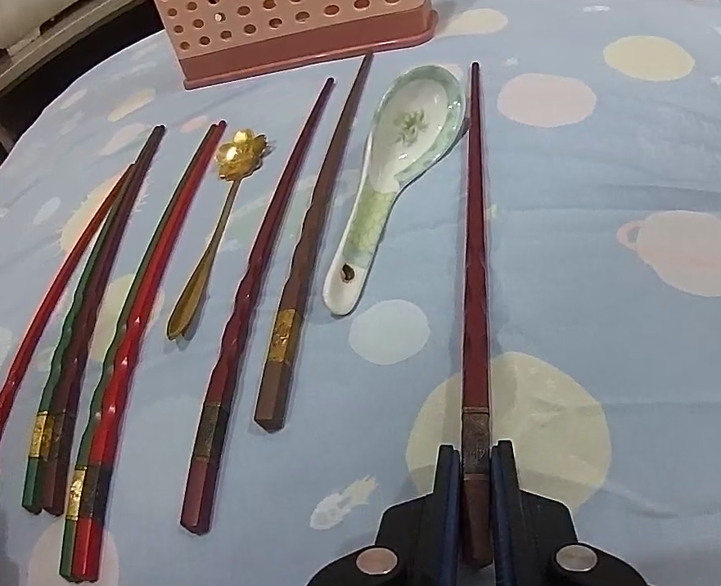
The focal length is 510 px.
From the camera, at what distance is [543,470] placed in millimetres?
115

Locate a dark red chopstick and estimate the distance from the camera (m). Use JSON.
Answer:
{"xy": [474, 246], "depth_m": 0.167}

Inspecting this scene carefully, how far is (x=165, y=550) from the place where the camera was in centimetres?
13.1

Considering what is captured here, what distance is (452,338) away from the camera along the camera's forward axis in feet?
0.484

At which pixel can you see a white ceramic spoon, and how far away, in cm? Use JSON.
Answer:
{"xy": [392, 173], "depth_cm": 19.9}

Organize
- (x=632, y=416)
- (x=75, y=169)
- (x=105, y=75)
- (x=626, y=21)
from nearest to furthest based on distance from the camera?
(x=632, y=416)
(x=626, y=21)
(x=75, y=169)
(x=105, y=75)

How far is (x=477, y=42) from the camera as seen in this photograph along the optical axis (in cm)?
27.4

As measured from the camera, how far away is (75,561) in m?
0.131

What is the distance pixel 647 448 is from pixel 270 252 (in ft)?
0.486

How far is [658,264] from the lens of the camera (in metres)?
0.145

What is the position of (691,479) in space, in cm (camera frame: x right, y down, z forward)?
(8.1, 4.6, 10.1)

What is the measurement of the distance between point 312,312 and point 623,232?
10.9 centimetres

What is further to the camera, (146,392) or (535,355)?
(146,392)

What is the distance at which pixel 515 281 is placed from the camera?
0.155 metres

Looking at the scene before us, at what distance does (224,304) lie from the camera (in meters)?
0.185

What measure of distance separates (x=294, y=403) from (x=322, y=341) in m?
0.022

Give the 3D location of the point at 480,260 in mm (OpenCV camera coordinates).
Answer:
(39, -11, 163)

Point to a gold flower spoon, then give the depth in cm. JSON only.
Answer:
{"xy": [220, 222], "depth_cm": 21.9}

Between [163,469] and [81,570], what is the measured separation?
0.047m

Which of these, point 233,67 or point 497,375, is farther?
point 233,67
